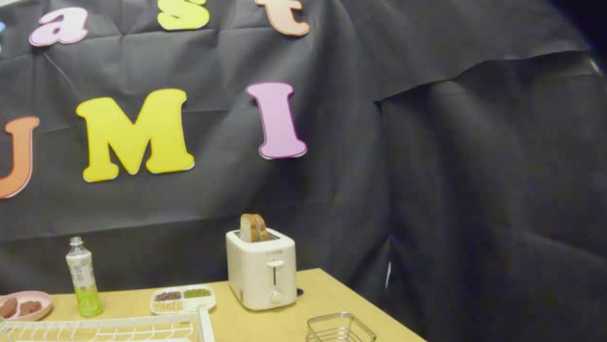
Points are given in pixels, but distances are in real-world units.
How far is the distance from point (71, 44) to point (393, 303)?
1.58 metres

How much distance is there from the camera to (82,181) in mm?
743

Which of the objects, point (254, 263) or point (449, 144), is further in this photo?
point (449, 144)

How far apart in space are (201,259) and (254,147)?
44.1 cm

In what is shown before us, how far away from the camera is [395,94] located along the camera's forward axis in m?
1.08

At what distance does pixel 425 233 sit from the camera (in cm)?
97.4

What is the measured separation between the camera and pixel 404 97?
1.05m

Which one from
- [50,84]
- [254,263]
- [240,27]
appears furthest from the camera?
[240,27]

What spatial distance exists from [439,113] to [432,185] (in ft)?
0.87

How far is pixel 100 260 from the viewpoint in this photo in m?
0.73

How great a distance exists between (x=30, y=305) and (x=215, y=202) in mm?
639

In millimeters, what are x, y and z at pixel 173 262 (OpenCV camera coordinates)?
(-383, 312, 830)

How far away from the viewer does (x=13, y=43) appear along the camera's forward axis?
26.46 inches

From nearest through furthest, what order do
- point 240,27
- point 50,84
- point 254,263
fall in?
point 254,263 → point 50,84 → point 240,27

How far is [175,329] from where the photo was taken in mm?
473

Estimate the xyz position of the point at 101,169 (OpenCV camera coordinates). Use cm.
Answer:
(-58.0, -3.1, 77.6)

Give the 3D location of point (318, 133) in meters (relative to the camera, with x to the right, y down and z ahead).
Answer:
(0.060, -0.156, 1.123)

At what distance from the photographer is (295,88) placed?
1094 millimetres

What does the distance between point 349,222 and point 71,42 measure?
4.039 feet

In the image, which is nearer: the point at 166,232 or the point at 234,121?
the point at 166,232

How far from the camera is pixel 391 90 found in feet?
3.59

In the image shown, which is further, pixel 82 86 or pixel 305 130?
pixel 305 130

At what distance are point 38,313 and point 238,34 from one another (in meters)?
1.19
